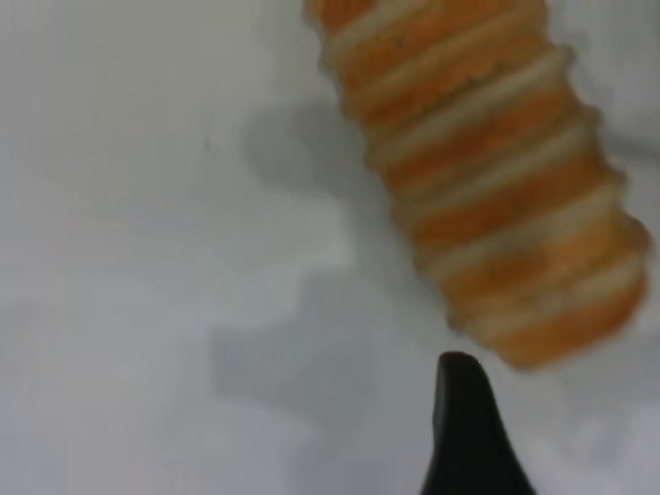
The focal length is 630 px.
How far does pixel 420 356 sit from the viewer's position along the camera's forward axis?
0.22m

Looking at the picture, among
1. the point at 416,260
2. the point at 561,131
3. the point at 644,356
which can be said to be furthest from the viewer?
the point at 644,356

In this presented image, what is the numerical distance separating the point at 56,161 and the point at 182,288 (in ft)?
0.20

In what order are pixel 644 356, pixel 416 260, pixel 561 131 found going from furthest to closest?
pixel 644 356, pixel 416 260, pixel 561 131

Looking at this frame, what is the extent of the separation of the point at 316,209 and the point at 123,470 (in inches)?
4.66

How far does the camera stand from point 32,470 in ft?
0.77

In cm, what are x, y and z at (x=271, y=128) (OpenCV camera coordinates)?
(-2.2, -4.3, 21.6)

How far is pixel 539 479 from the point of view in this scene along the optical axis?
0.728ft

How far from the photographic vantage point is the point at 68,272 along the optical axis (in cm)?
22.5

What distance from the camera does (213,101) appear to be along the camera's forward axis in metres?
0.22

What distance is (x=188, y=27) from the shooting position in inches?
8.43

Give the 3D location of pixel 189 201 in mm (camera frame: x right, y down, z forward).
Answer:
(-51, -19, 220)

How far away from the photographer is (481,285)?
17.8cm

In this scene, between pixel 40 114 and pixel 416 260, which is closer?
pixel 416 260

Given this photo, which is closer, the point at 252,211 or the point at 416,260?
the point at 416,260

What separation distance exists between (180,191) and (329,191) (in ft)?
0.17

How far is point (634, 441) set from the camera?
0.12 metres

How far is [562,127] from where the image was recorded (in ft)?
0.56

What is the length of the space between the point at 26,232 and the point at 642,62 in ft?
0.71

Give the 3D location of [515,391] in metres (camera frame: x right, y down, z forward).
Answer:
(0.062, 0.047, 0.220)

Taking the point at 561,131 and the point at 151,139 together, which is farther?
the point at 151,139

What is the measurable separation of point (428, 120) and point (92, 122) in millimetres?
119

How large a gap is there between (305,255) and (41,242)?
0.09 metres
